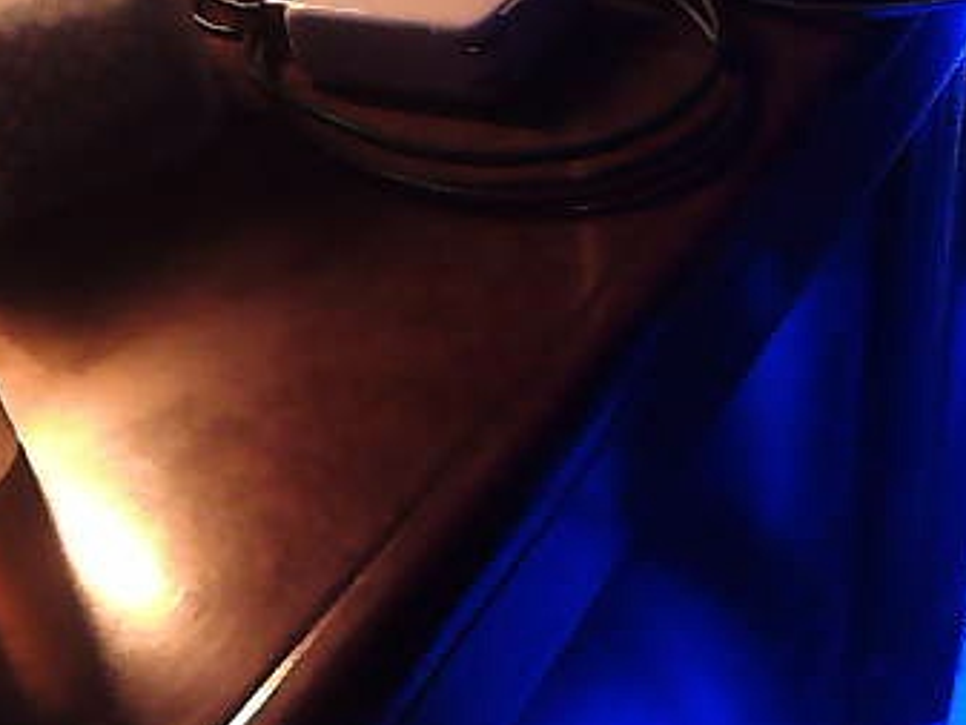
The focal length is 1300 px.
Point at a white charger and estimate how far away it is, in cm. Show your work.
Pixel: (445, 10)
Endpoints: (285, 12), (571, 12)
Size in pixels = 571 - 285 = 286 px
True size ≈ 9.4 cm
Depth = focal length · true size / size in pixels = 1300 · 9.4 / 286 = 42.7 cm
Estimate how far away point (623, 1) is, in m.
0.46
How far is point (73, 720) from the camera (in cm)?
23.8
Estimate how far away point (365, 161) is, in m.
0.39
